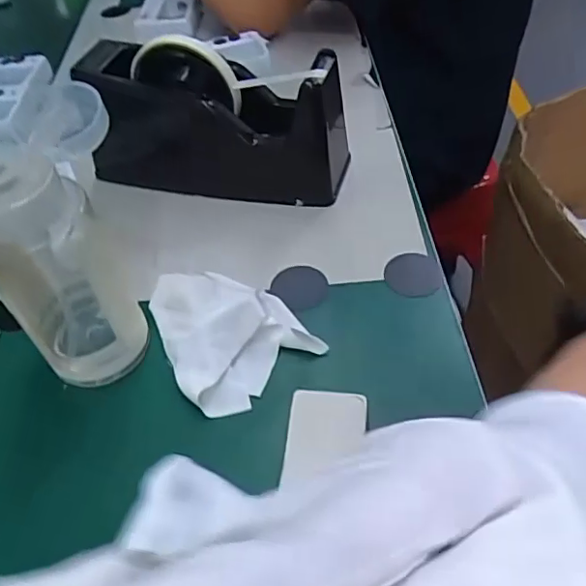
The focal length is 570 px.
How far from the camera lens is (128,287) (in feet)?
1.162

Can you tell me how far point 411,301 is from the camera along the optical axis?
0.364m

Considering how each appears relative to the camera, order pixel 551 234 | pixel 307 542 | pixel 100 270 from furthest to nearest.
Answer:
pixel 551 234 → pixel 100 270 → pixel 307 542

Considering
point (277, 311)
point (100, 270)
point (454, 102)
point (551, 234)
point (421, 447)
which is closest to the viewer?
point (421, 447)

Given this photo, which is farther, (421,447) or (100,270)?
(100,270)

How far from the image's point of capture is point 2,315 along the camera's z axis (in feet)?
1.164

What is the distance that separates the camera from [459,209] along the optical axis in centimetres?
81.2

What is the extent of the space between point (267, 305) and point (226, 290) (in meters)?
0.029

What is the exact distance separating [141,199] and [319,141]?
0.501ft

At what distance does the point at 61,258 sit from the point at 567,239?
47.5cm

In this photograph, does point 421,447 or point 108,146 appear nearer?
point 421,447

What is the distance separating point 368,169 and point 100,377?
0.873ft

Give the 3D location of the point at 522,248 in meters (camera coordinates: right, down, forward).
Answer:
(0.328, -0.064, 0.809)

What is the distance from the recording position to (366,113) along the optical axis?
50.5cm

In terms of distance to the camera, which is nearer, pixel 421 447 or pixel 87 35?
pixel 421 447

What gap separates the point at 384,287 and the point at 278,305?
0.072 meters

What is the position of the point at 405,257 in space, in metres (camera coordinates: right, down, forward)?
(0.077, -0.024, 0.389)

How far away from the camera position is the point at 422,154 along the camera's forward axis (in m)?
0.667

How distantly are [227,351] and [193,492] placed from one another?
0.738ft

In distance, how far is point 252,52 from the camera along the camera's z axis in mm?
553

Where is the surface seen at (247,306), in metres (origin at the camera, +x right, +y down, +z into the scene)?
(-0.028, 0.008, 0.344)

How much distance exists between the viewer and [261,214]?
44.1cm

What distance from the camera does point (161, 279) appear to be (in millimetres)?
382
